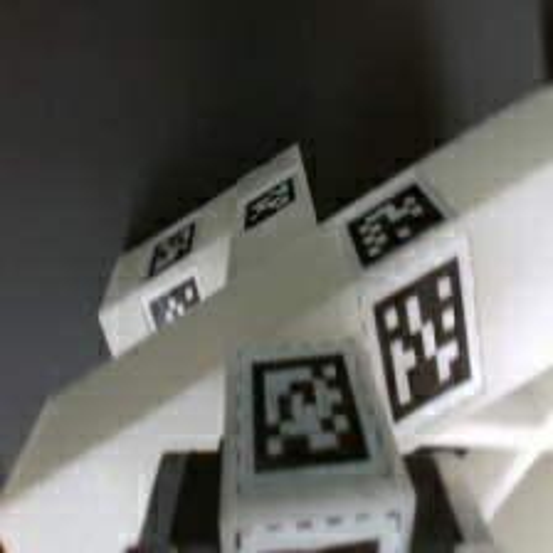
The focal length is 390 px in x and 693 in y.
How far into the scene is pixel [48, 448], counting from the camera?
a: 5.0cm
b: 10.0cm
b
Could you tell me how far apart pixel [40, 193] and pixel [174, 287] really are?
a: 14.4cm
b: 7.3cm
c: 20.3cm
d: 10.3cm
b
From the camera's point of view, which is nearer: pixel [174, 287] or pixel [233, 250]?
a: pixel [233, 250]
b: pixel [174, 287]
a
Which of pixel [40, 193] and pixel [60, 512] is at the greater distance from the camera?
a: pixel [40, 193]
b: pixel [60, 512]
a
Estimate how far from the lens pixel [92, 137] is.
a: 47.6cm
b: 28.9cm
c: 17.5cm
c
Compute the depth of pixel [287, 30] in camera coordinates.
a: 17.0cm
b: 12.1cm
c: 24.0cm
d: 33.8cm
a
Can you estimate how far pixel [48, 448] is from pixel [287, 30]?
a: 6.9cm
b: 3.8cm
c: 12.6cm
c
